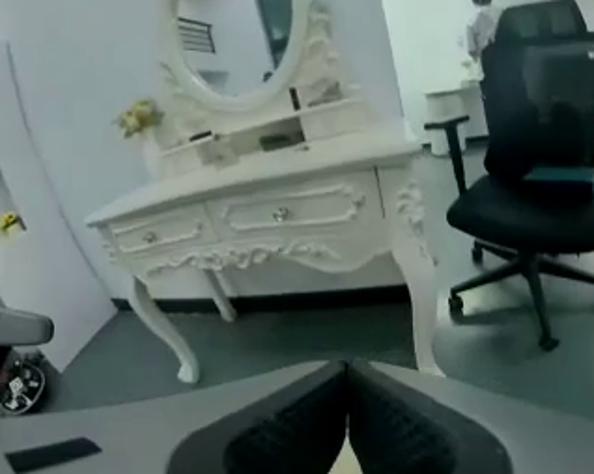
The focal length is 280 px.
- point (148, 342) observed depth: 154 centimeters
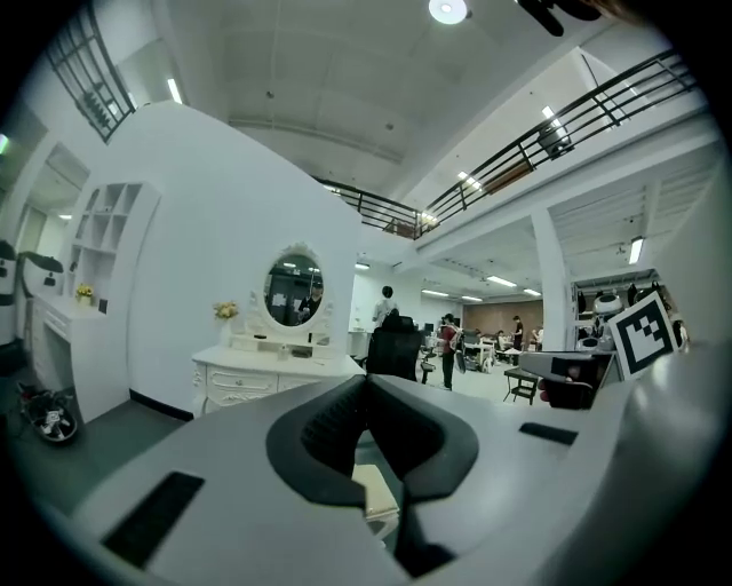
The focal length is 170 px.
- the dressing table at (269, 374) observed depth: 86 centimeters
